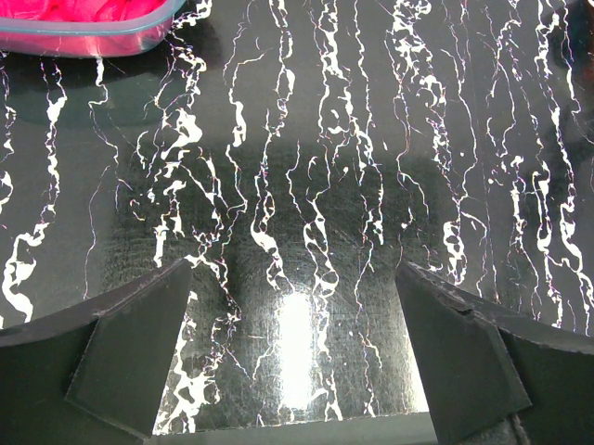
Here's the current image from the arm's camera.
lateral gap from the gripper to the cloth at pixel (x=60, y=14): Left by 23.2 centimeters
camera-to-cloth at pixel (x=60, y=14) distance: 34.9 centimeters
